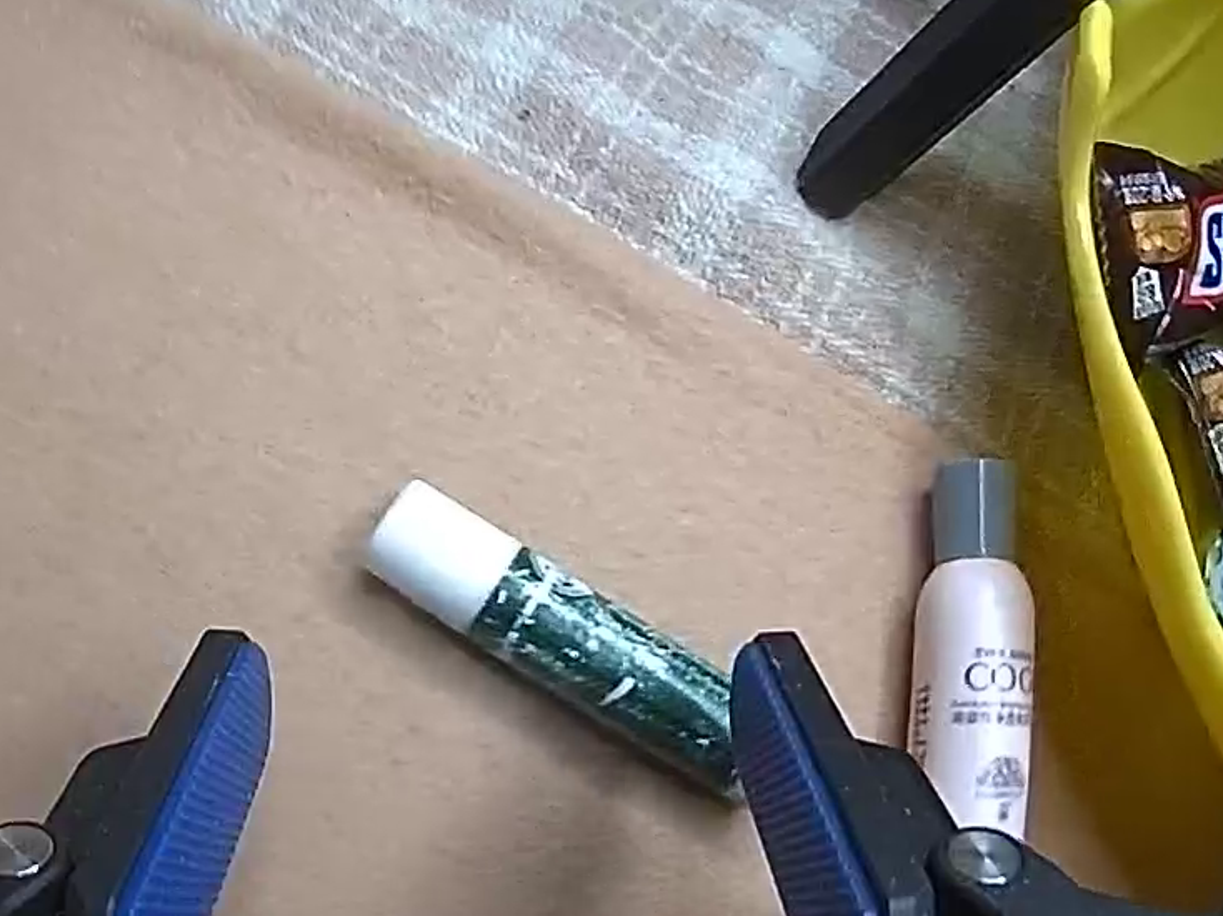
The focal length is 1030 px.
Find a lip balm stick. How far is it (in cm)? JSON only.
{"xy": [440, 557], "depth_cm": 14.3}
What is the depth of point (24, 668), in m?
0.144
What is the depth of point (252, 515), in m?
0.156
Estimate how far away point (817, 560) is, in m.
0.164
